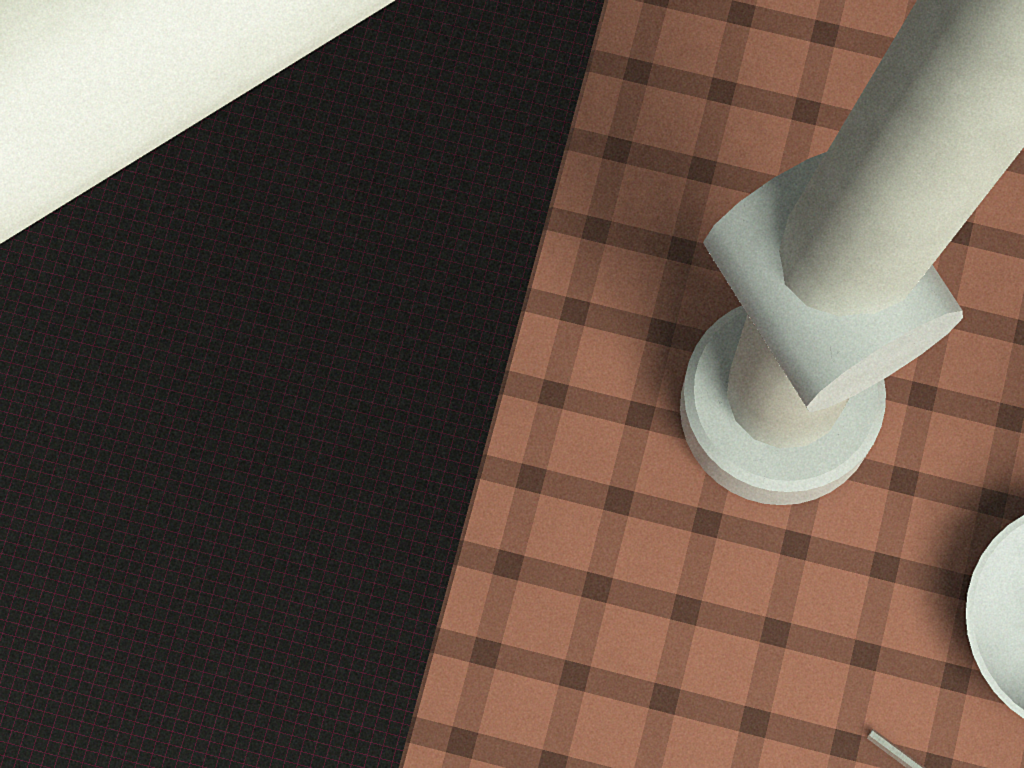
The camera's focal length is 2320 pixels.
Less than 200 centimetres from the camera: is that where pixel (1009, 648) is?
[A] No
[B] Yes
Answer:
[B] Yes
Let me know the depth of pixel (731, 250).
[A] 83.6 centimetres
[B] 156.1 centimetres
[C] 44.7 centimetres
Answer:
[A] 83.6 centimetres
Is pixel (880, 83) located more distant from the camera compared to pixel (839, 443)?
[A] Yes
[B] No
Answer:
[B] No
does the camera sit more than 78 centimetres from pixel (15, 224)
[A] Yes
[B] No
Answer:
[B] No
